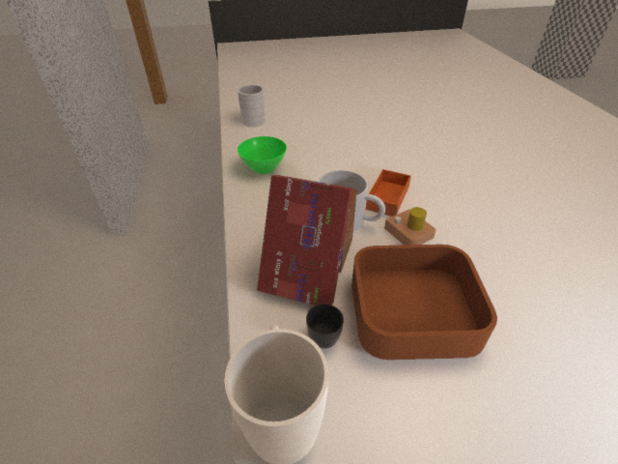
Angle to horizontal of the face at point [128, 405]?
About 0°.

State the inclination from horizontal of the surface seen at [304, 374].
About 85°.

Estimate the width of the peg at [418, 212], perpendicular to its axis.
About 28 millimeters.

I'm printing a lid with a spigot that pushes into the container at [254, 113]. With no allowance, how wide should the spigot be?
About 57 millimeters.

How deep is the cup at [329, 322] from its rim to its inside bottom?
About 36 millimeters.

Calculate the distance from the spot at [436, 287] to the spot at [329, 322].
About 179 millimeters.

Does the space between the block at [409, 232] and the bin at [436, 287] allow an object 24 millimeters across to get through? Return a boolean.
True

